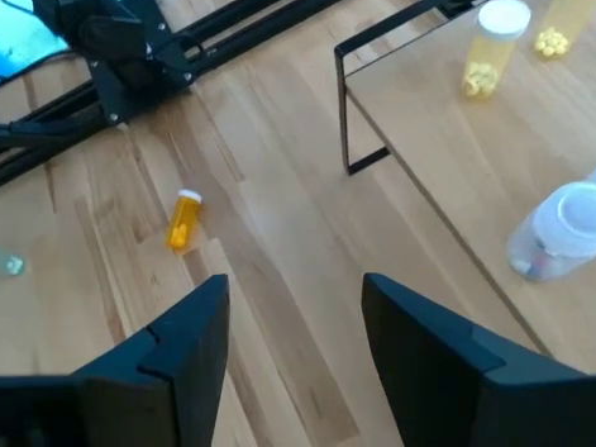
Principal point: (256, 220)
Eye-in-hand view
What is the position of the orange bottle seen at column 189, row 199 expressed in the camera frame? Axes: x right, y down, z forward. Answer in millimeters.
(-81, -22, 451)

